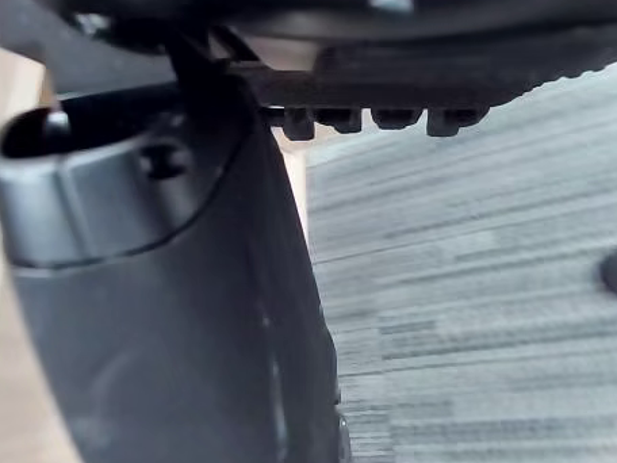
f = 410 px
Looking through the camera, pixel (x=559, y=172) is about 55.0 cm away.
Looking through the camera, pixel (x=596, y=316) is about 50.5 cm away.
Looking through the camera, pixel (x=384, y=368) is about 62.8 cm away.
